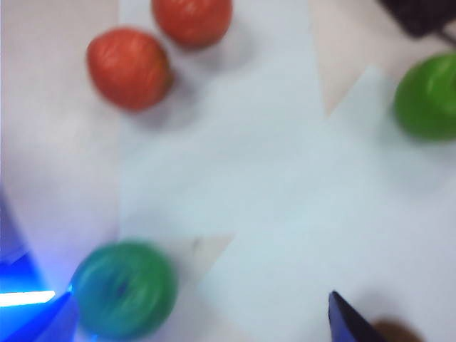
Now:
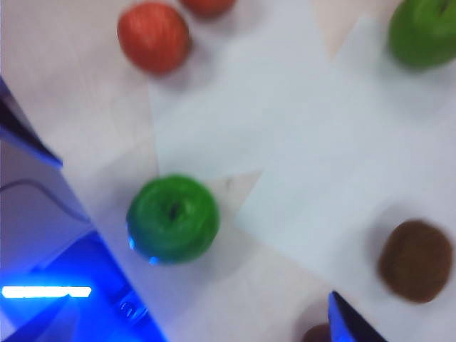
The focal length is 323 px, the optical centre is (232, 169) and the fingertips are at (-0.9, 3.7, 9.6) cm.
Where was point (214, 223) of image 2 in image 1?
[169, 300]
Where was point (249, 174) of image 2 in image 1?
[219, 236]
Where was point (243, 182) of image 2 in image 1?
[211, 244]
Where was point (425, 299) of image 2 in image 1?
out of view
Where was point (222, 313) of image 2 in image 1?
out of view
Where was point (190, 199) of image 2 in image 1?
[142, 275]
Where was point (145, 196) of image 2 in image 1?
[91, 267]
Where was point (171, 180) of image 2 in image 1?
[125, 247]
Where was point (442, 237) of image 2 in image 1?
out of view
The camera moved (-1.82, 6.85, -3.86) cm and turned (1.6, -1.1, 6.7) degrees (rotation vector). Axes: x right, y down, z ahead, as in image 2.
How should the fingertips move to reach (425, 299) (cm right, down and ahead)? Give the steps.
Same point in image 1: out of view, so can't triangulate
Depth by eye ≈ 25.8 cm
Right of the camera = (x - centre x) · depth / focal length = (425 - 232) · 25.8 / 323 = 15.4 cm
Down from the camera = (y - centre y) · depth / focal length = (299 - 169) · 25.8 / 323 = 10.4 cm
Offset = (right, down, depth) - fingertips = (15.4, 10.4, 25.8) - (-0.9, 3.7, 9.6) = (16.3, 6.7, 16.2) cm
If I closed now, would that point be between the fingertips? no
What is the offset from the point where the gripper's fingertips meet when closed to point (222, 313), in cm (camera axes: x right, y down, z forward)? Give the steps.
Same point in image 1: out of view, so can't triangulate
Depth by eye ≈ 30.2 cm
Right of the camera = (x - centre x) · depth / focal length = (222 - 232) · 30.2 / 323 = -0.9 cm
Down from the camera = (y - centre y) · depth / focal length = (313 - 169) · 30.2 / 323 = 13.5 cm
Offset = (right, down, depth) - fingertips = (-0.9, 13.5, 30.2) - (-0.9, 3.7, 9.6) = (0.0, 9.8, 20.6) cm
If I closed now, would that point be between the fingertips? no
